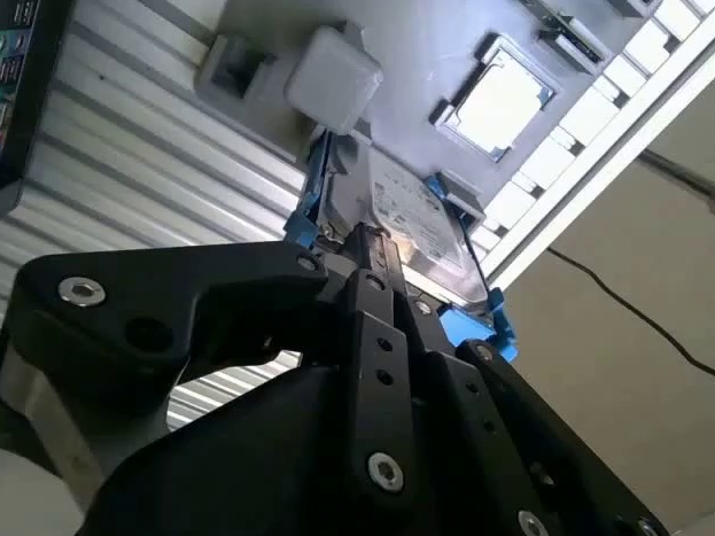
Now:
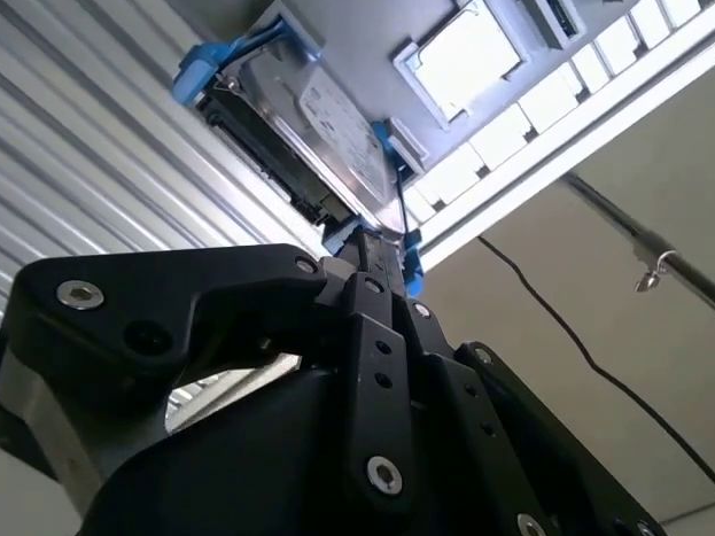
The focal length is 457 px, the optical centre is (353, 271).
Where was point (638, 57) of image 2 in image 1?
[671, 52]
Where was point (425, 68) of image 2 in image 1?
[464, 123]
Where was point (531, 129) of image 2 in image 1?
[576, 142]
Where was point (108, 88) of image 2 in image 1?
[195, 208]
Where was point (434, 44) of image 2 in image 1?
[468, 101]
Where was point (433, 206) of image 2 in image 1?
[495, 232]
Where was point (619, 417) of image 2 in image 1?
out of view
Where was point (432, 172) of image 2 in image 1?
[489, 206]
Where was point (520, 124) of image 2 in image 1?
[565, 141]
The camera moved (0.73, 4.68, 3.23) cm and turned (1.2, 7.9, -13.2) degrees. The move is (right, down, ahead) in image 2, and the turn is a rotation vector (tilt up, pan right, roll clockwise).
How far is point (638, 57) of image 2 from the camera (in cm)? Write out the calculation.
Match in image 1: (671, 52)
Lens distortion: small
Corrected for the turn = (671, 52) rotated by (-1.2, -7.9, 13.2) degrees = (619, 146)
Parallax in y = 146 - 57 = 89 px
Pixels from centre = 146 - 271 = -125 px
Depth = (focal length * move down - pixels from centre * move ahead) / parallax = (457 * 4.68 - (-125) * 3.23) / 89 = (2138.76 - (-403.75)) / 89 = 2542.51 / 89 = 28.6 cm
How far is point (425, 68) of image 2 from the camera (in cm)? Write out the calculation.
Match in image 1: (464, 123)
Lens distortion: small
Corrected for the turn = (464, 123) rotated by (-1.2, -7.9, 13.2) degrees = (428, 158)
Parallax in y = 158 - 68 = 90 px
Pixels from centre = 158 - 271 = -113 px
Depth = (focal length * move down - pixels from centre * move ahead) / parallax = (457 * 4.68 - (-113) * 3.23) / 90 = (2138.76 - (-364.99)) / 90 = 2503.75 / 90 = 27.8 cm
